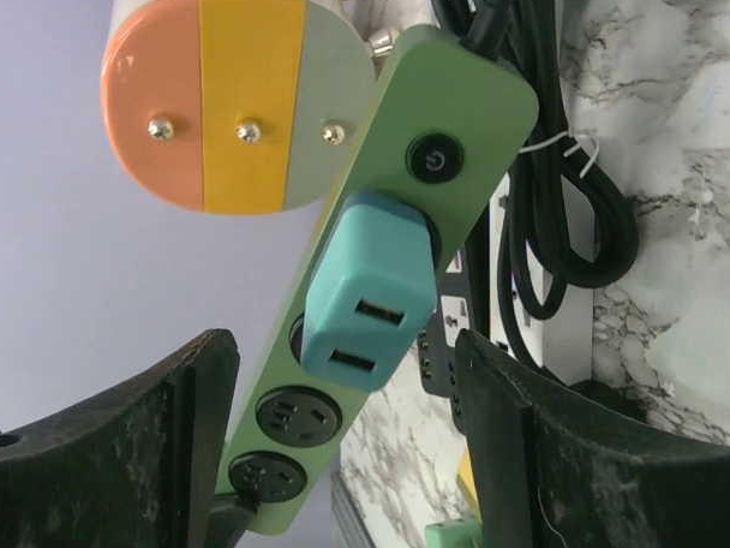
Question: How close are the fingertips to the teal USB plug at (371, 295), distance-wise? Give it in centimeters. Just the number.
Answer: 3

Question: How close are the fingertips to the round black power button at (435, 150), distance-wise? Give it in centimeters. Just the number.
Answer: 6

